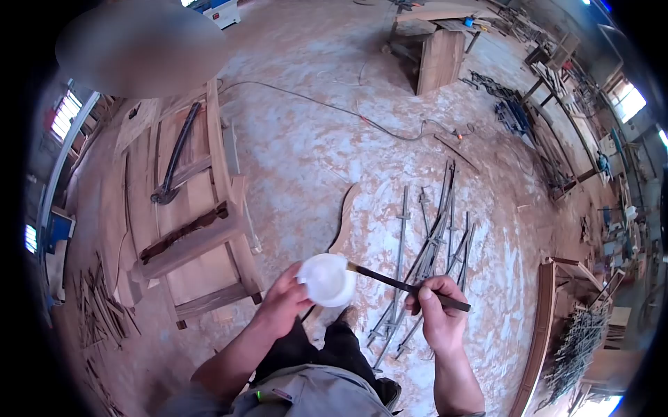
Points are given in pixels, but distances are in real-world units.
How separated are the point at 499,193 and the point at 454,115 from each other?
2.787ft

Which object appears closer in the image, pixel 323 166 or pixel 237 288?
pixel 237 288

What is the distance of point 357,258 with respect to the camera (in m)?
1.324

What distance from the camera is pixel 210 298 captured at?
49.1cm

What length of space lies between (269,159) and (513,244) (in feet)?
6.619

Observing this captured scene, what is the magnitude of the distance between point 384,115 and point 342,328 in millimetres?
1578

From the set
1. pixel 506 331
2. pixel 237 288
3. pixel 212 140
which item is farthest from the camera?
pixel 506 331

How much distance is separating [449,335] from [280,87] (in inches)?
79.81

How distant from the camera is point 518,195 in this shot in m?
1.497

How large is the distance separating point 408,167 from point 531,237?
4.316 feet

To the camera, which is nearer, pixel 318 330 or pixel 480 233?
pixel 318 330

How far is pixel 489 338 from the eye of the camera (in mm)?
1160

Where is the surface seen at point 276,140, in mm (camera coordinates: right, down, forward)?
(-561, -548, 1468)

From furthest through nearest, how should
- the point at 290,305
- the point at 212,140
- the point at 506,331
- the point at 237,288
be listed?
the point at 506,331 > the point at 212,140 > the point at 237,288 > the point at 290,305

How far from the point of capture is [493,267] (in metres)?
1.336

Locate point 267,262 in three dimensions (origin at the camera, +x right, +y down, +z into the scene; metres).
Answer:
(-0.531, 0.314, 1.260)

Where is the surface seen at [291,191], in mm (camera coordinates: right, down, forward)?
(-401, -146, 1401)

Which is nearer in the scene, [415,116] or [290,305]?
[290,305]

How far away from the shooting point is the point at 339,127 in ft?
5.014

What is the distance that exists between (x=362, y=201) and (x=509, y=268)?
1.307m

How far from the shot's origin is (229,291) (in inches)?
19.46

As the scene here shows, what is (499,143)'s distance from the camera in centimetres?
169.1

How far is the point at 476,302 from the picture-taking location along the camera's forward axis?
1.263 metres
